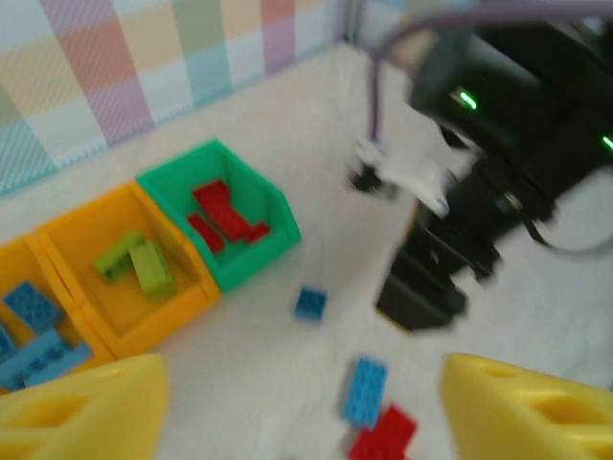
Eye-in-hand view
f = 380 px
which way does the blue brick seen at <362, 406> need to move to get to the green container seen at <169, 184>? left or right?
Left
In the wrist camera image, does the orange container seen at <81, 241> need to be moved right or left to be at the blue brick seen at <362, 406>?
Right
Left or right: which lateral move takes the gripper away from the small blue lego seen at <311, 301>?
Left
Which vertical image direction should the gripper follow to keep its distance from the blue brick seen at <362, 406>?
Up
